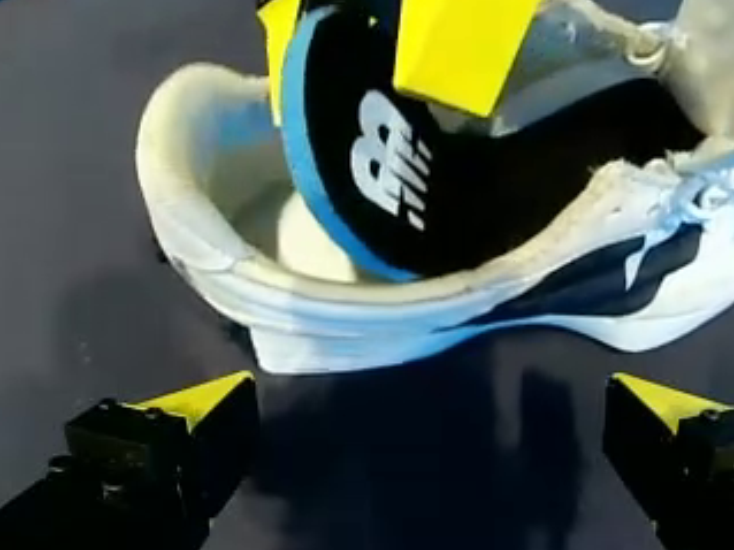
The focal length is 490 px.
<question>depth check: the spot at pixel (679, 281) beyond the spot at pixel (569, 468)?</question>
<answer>No.</answer>
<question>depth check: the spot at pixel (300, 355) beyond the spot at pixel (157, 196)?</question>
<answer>Yes.</answer>
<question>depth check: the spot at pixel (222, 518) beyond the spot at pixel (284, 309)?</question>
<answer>Yes.</answer>
